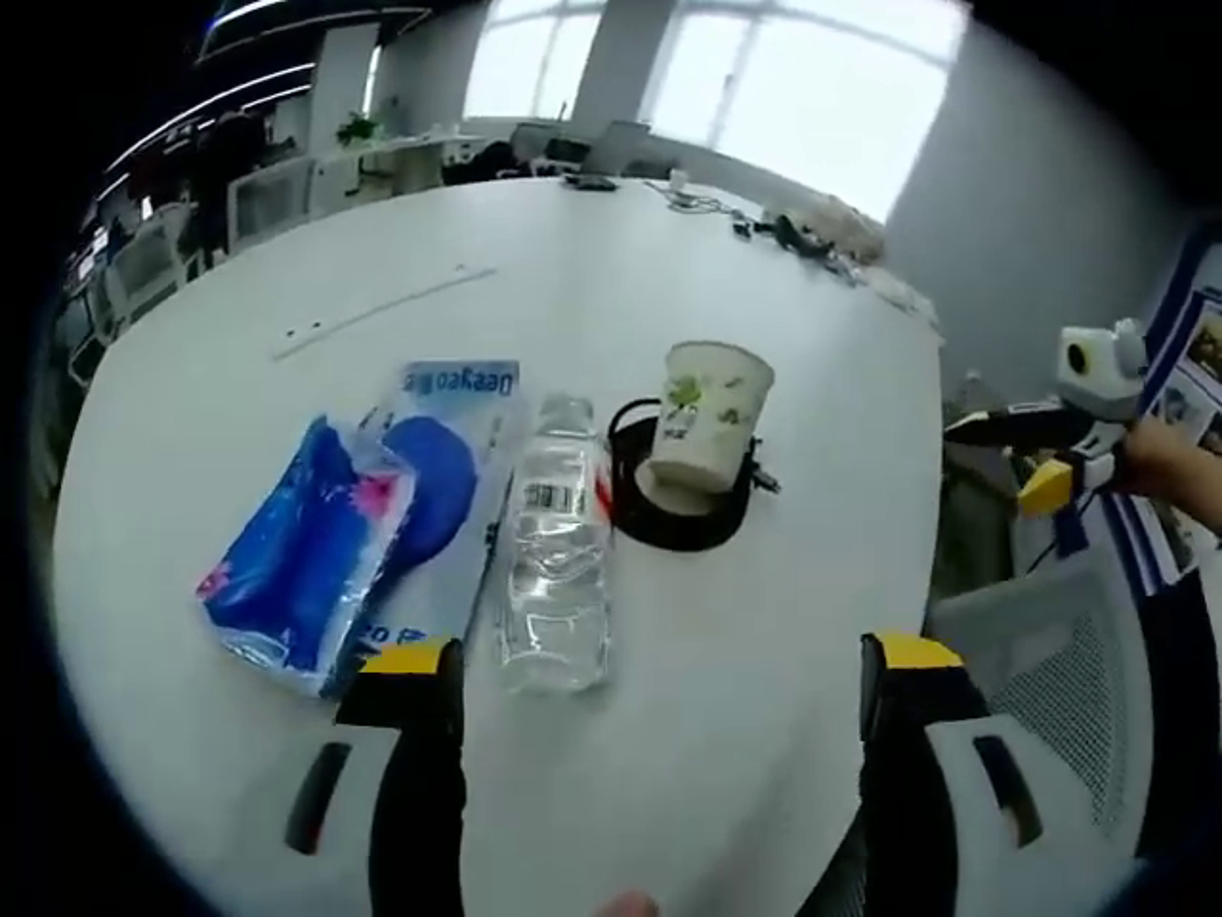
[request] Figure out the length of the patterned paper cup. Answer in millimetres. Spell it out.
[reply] Ninety-four millimetres
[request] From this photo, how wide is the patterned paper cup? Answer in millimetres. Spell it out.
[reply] Fifty-nine millimetres
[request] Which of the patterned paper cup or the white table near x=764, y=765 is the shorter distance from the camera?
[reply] The white table
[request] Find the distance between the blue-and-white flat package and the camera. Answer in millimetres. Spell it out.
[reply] Two hundred thirteen millimetres
